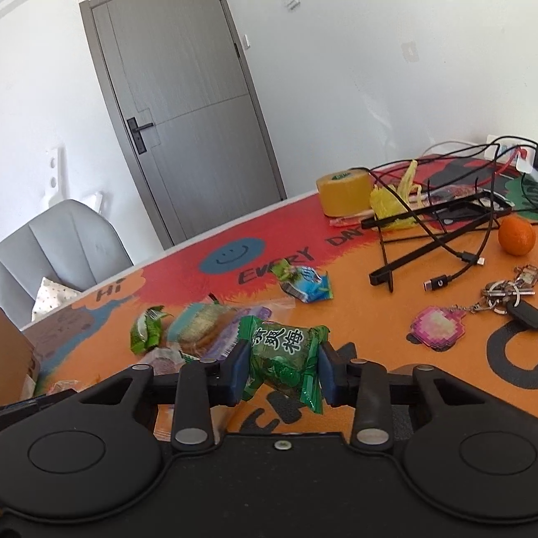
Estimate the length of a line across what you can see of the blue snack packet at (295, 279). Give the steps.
Physical size ~ 6.2 cm
Edge pixels: (271, 269), (333, 296)
Size in the image = sqrt((333 - 271)**2 + (296 - 269)**2) = 68 px
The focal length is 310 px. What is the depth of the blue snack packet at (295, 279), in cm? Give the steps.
Depth = focal length * physical size / size in the image = 310 * 6.2 / 68 = 28.3 cm
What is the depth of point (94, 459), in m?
0.042
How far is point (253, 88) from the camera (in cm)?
163.4
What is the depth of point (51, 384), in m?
0.270
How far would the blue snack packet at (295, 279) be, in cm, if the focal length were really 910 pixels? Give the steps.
Depth = focal length * physical size / size in the image = 910 * 6.2 / 68 = 83.0 cm
